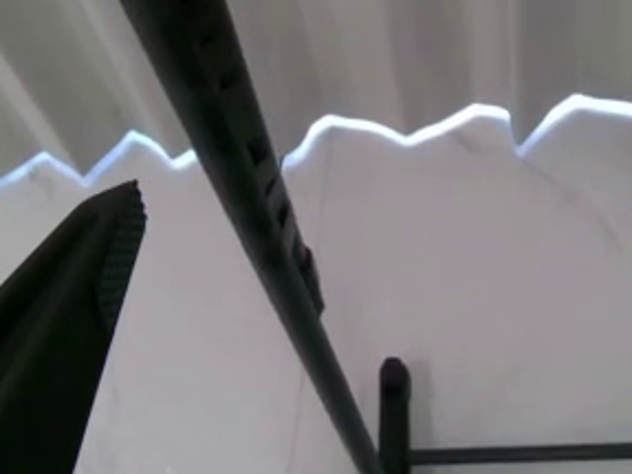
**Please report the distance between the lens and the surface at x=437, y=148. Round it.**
approximately 112 cm

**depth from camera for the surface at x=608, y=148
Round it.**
approximately 106 cm

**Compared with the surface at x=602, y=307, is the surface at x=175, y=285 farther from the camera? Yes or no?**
yes

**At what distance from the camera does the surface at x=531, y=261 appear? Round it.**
approximately 99 cm

